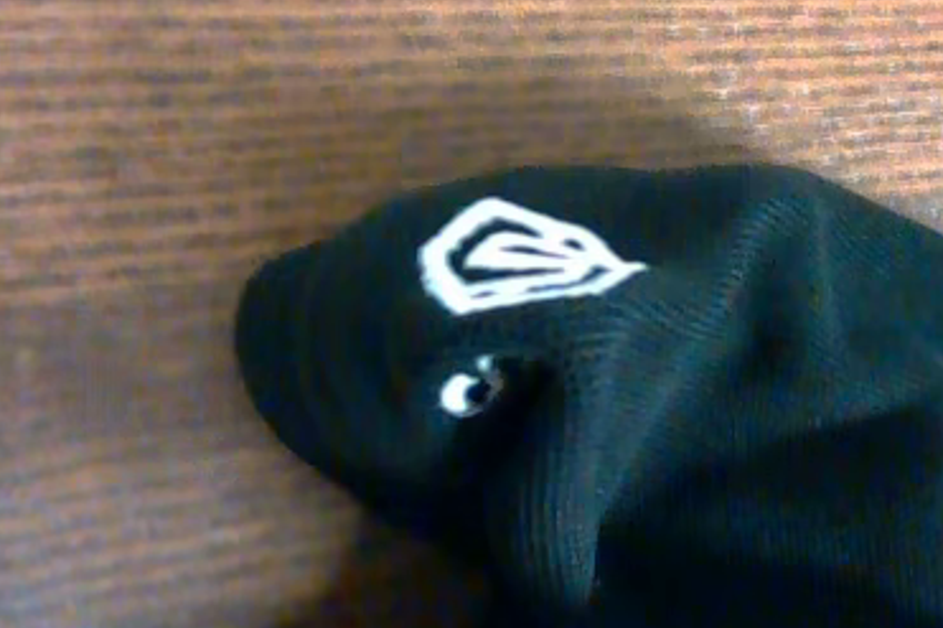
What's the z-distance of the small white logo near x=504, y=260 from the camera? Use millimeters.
83 mm

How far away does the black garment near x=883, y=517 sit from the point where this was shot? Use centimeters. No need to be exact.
10 cm

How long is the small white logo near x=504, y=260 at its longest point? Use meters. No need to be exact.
0.02 m

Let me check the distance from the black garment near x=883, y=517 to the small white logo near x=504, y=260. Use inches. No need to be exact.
2 in

